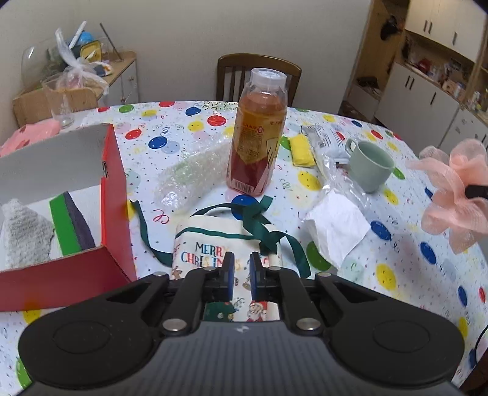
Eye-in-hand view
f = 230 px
the white napkin at <335, 228> vs the yellow cloth at <300, 150> nearer camera: The white napkin.
the juice bottle at <259, 137> aperture needed: 6.5 centimetres.
the juice bottle at <259, 137> depth value: 28.7 centimetres.
camera-nearest of the green mug at <369, 164> and the green-and-purple sponge at <68, 225>: The green-and-purple sponge.
